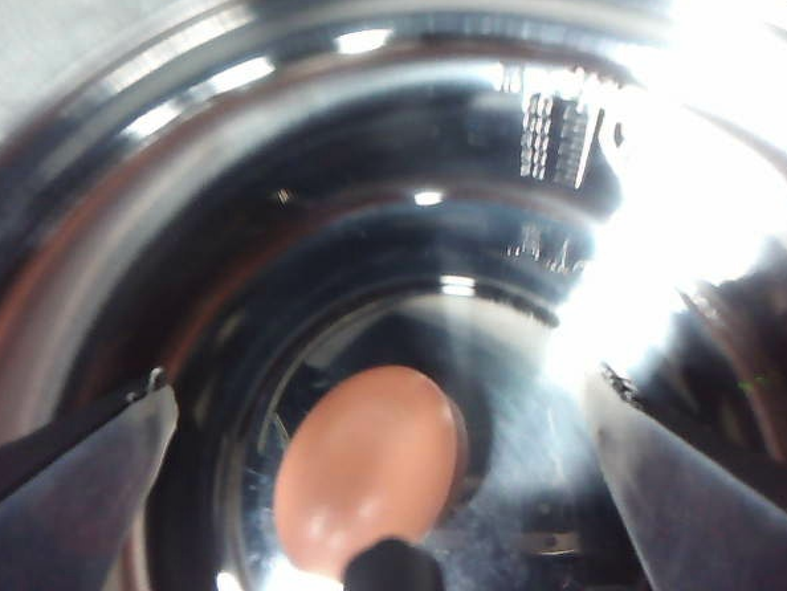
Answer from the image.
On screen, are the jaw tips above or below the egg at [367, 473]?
Above
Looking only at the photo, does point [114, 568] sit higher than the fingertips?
No
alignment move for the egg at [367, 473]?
Left 0.1 in / down 0.9 in
